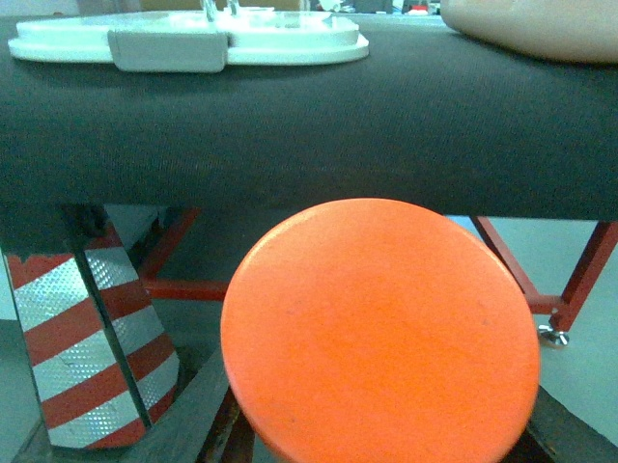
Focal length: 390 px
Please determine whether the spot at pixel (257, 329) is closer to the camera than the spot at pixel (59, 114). yep
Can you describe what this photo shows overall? A large, smooth orange rounded object fills the lower middle of the view, close to the camera. Behind it is a wide dark surface with a white rounded item on its left and a beige object at its upper right. Below that are red metal frame parts and a panel with red and silver diagonal stripes.
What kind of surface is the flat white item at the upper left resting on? A dark, flat surface
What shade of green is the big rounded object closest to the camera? It isn't green; the big rounded object is orange.
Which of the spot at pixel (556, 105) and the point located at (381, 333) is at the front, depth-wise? the point located at (381, 333)
